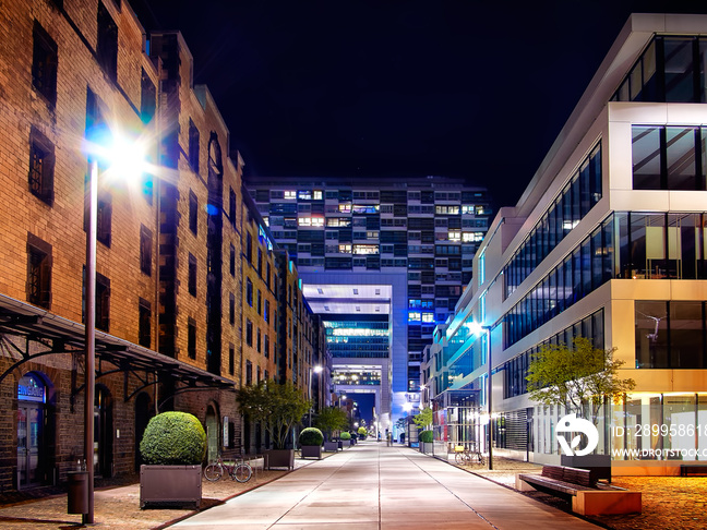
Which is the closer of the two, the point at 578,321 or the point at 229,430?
the point at 578,321

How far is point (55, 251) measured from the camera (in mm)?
25116

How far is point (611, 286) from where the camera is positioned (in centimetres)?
3381

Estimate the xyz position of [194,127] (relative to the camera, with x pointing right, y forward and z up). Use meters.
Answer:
(-8.28, 43.27, 7.20)

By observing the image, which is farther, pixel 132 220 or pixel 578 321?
pixel 578 321

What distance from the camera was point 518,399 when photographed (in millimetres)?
55618

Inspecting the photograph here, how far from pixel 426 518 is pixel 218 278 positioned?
3119 centimetres

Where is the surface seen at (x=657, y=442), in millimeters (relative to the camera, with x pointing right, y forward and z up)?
(12375, 33606, -7221)

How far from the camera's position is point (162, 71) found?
129 ft

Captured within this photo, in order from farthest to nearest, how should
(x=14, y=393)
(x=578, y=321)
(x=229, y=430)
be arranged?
(x=229, y=430), (x=578, y=321), (x=14, y=393)

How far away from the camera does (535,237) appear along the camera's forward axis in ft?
167

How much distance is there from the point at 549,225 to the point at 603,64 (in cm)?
1057

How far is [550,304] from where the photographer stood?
45.6m

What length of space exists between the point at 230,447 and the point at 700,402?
28465mm

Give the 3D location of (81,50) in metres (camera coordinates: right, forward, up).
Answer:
(-9.11, 27.79, 7.17)

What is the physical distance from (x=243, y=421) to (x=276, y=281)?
2174cm

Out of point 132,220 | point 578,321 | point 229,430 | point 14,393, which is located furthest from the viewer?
point 229,430

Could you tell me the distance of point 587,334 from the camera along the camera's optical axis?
37.7 meters

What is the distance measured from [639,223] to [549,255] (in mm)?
11651

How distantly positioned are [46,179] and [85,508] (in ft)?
38.7

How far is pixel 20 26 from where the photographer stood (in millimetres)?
22851

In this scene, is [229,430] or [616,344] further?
[229,430]

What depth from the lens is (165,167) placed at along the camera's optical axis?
1489 inches
